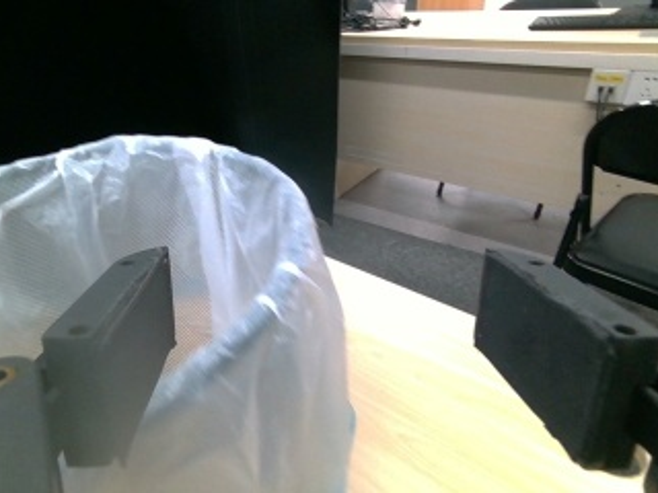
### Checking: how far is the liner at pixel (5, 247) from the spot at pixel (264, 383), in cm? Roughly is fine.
Approximately 22 cm.

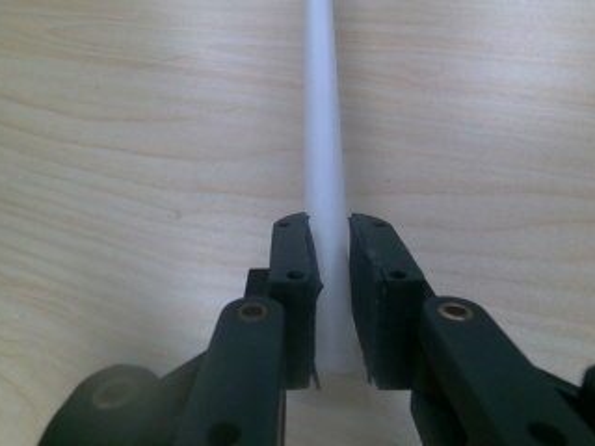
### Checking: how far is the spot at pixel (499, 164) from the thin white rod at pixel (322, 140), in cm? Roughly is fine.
Approximately 7 cm.

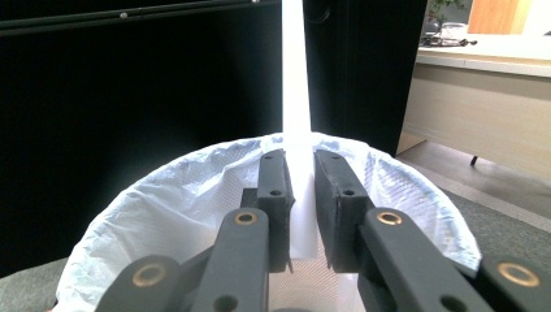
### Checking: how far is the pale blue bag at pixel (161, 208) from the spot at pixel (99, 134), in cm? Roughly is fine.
Approximately 102 cm.

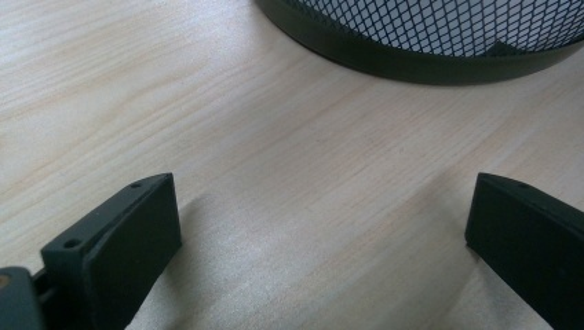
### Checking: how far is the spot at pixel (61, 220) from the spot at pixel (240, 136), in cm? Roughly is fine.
Approximately 8 cm.

